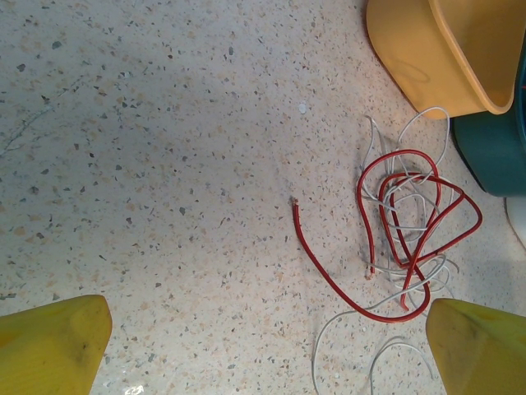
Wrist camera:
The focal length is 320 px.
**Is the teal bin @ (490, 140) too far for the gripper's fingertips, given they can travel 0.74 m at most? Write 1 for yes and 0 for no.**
0

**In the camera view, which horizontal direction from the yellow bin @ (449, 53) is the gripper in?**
left

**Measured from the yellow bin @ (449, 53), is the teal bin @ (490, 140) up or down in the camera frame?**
down

